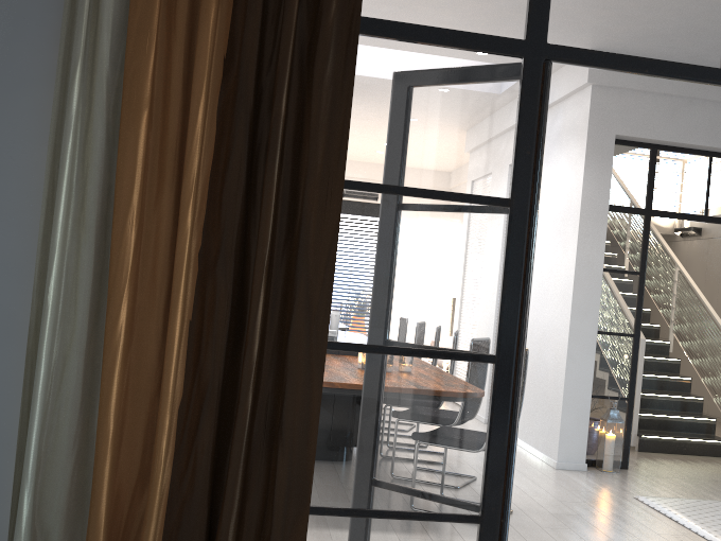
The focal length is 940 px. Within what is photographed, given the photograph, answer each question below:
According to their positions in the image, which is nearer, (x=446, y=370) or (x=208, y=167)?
(x=208, y=167)

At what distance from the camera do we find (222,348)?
2620 millimetres

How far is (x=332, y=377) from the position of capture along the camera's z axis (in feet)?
9.82

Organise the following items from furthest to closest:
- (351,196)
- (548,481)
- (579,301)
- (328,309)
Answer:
(579,301), (548,481), (351,196), (328,309)

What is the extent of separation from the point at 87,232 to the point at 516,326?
136 centimetres

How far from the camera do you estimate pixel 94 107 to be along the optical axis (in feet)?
8.62

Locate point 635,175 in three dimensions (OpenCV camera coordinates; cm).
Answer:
(228, -79, 766)

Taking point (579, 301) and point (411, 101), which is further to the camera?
point (579, 301)

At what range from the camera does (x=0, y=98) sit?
267 cm

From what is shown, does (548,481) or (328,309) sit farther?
(548,481)

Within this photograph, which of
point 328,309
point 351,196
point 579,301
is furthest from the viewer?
point 579,301

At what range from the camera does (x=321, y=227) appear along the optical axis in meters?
2.60

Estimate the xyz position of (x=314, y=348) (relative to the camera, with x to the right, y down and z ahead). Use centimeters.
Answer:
(-13, 21, 258)

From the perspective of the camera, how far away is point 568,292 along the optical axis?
24.6ft

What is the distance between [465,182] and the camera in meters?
3.04

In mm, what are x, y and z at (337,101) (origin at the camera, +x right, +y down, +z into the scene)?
(-63, -472, 2631)

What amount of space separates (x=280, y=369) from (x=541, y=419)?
5615 millimetres

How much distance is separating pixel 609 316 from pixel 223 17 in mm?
5613

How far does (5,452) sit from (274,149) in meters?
1.12

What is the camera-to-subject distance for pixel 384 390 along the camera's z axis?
9.87 feet

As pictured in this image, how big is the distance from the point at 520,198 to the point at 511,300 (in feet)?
1.10

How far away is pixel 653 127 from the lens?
294 inches

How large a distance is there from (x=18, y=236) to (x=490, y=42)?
1559 millimetres
